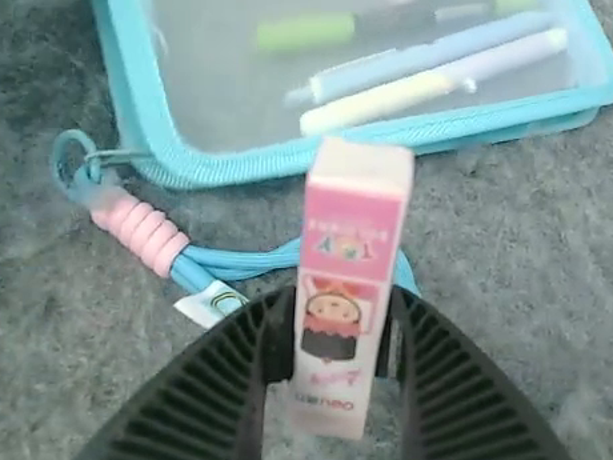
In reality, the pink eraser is 1.8cm wide.
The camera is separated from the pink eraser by 10.4cm.
